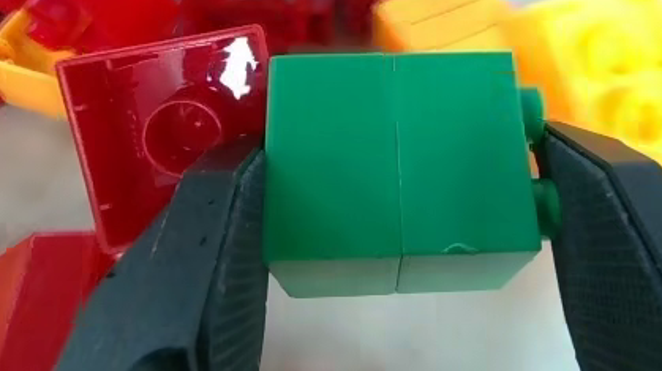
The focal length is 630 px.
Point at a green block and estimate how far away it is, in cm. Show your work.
Pixel: (471, 231)
Edge pixels: (400, 173), (530, 172)
Span in pixels = √((530 − 400)² + (173 − 172)²) = 130 px
Real span ≈ 1.9 cm
Depth = focal length × real span / span in pixels = 630 × 1.9 / 130 = 9.2 cm
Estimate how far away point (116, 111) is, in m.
0.105
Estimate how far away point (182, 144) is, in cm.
10.5
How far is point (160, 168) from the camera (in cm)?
10.3
